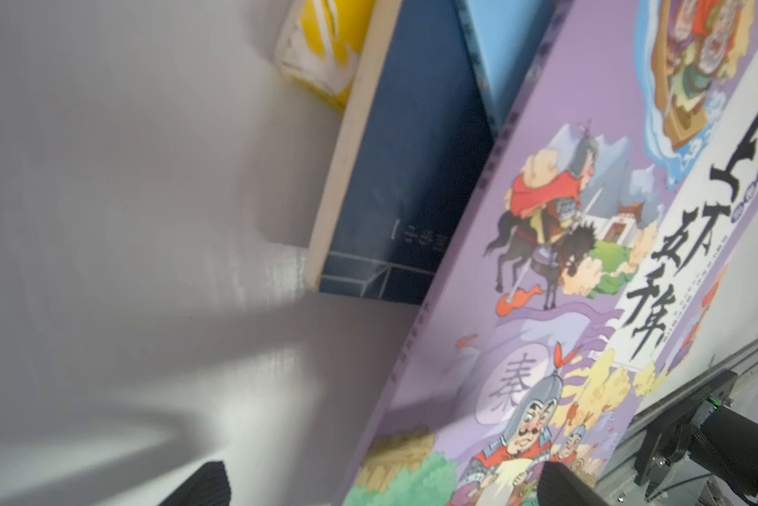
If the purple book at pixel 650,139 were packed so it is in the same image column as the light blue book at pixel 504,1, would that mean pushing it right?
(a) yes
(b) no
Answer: b
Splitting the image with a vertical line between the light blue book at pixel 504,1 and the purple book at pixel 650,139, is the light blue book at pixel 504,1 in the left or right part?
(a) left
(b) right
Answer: a
